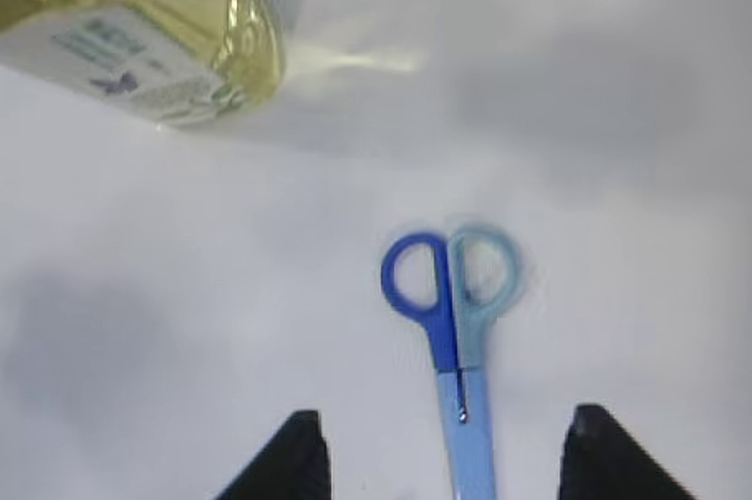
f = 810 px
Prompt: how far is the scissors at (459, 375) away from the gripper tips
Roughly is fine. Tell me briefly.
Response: Straight-line range from the fingertips to the scissors at (459, 375): 19 cm.

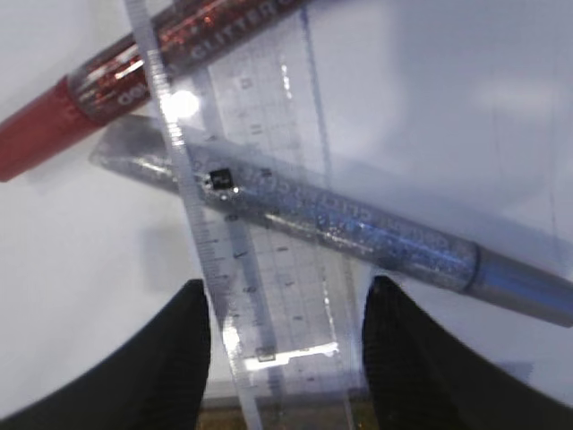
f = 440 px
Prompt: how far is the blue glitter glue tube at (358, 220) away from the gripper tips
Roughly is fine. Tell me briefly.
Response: Straight-line range from the fingertips to the blue glitter glue tube at (358, 220): 3 cm.

